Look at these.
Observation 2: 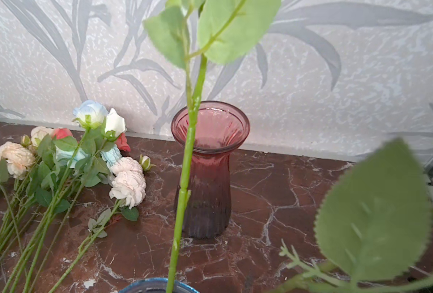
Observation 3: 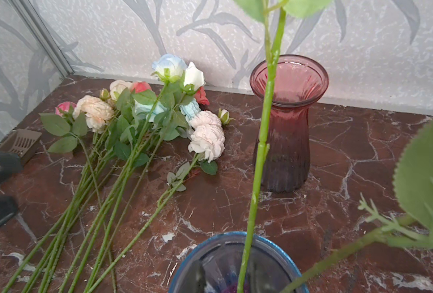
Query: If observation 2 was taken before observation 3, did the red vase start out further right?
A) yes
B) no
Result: B
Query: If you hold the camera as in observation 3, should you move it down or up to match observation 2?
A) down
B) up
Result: B
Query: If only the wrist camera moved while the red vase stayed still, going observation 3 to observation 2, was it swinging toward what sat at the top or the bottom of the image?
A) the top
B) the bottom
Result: A
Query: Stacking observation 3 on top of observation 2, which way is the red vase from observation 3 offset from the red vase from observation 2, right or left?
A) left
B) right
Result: B
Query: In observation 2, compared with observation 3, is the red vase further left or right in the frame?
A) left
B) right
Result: A
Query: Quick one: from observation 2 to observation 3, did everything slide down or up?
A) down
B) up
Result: B
